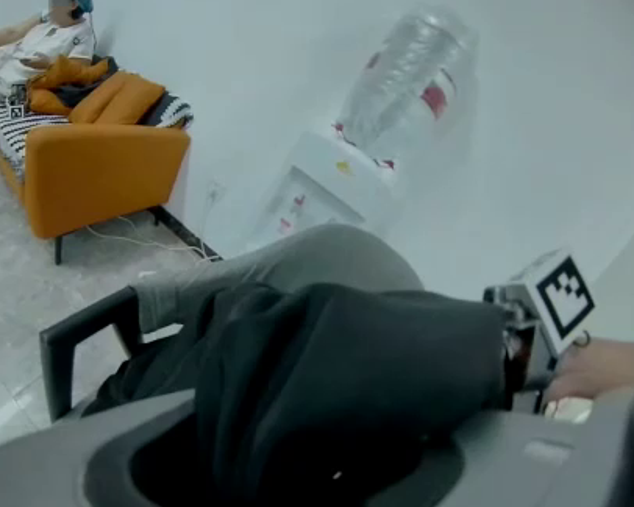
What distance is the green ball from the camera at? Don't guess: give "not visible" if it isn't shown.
not visible
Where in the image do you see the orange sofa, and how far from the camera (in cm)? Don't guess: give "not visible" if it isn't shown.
<92, 172>, 55.0 centimetres
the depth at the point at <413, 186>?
83.3 centimetres
